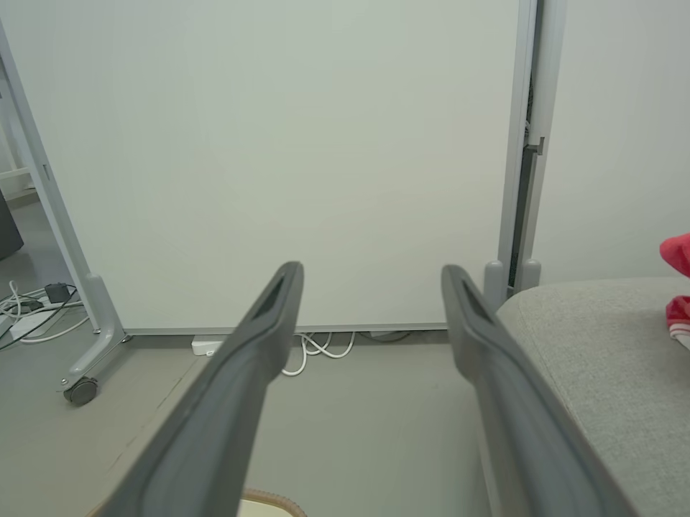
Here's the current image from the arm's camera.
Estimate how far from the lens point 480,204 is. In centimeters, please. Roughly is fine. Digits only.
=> 70
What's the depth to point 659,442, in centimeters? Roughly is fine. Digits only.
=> 23
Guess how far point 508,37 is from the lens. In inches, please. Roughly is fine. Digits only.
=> 23
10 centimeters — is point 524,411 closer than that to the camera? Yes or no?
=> Yes.
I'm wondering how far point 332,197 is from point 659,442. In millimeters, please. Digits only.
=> 629
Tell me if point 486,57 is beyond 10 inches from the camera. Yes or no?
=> Yes.
